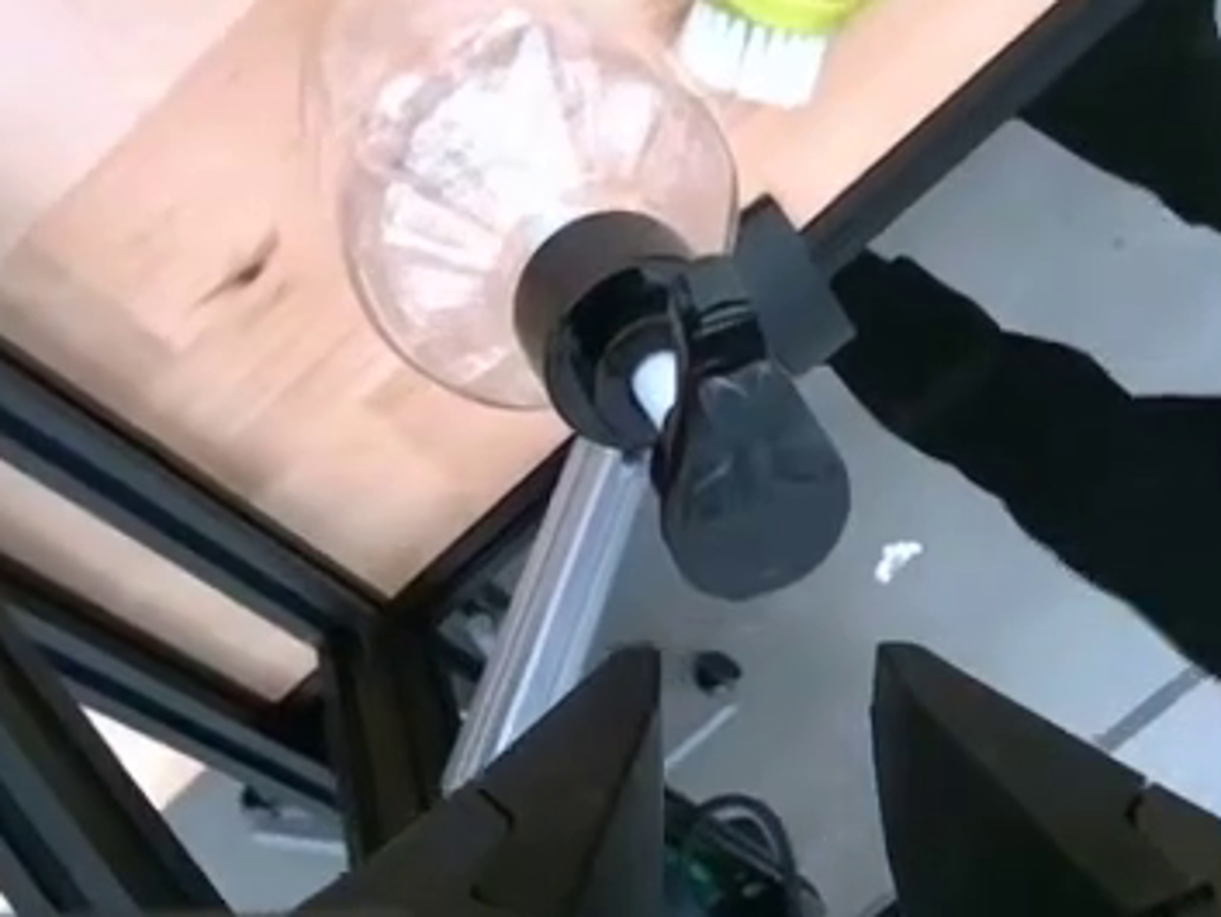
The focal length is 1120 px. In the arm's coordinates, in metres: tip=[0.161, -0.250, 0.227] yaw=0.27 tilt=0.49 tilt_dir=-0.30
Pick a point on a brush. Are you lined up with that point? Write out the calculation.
Brush: at (776, 8)
Where the gripper would land: (561, 410)
Gap right in the picture ≈ 0.101 m
Gap up in the picture ≈ 0.023 m
Picture right, in the arm's axes = (cos(yaw), sin(yaw)) = (cos(0.27), sin(0.27)) = (0.964, 0.267)
Picture up, in the arm's axes = (-sin(yaw), cos(yaw)) = (-0.267, 0.964)
Move = gap right × picture right + gap up × picture up = 0.101 × (0.964, 0.267) + 0.023 × (-0.267, 0.964) = (0.091, 0.049) m
Target = tip + move = (0.161, -0.250) + (0.091, 0.049) = (0.252, -0.201) m
Distance to move = √(0.091² + 0.049²) = 0.103 m
Lined up (within 0.02 m)? 0.103 ≥ 0.02, so no
